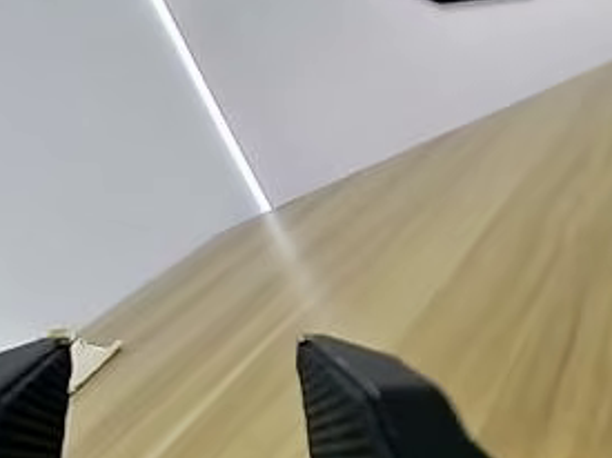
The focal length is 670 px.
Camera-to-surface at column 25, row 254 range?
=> roughly 29.5 inches
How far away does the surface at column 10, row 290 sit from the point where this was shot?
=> roughly 28.5 inches
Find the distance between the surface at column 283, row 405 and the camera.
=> roughly 14.1 inches
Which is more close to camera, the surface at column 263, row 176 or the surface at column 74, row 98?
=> the surface at column 74, row 98
